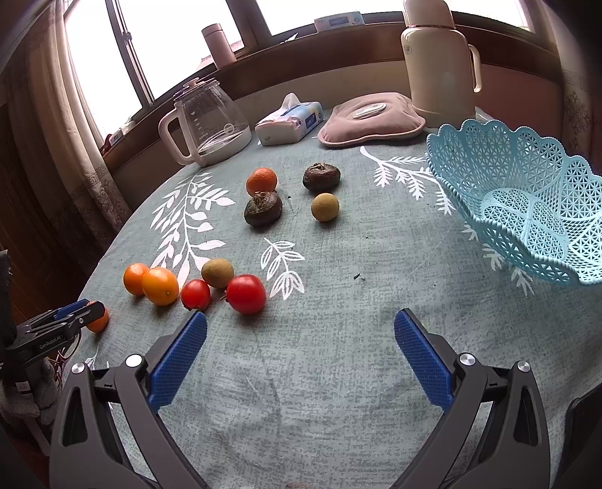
> Report the point-to-point distance between the spot at pixel column 110, row 186 and the spot at pixel column 284, row 170. I need it in mm. A rough figure will do. Format: JSON
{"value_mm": 953}
> Which is the more faraway one, the spot at pixel column 329, row 291 or the spot at pixel column 323, row 57? Format: JSON
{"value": "spot at pixel column 323, row 57"}
> Is the spot at pixel column 110, row 186 farther from the camera than the spot at pixel column 271, row 292? Format: JSON
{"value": true}
> Which of the spot at pixel column 412, row 326 and the spot at pixel column 284, row 170 is at the front, depth-wise? Format: JSON
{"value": "spot at pixel column 412, row 326"}
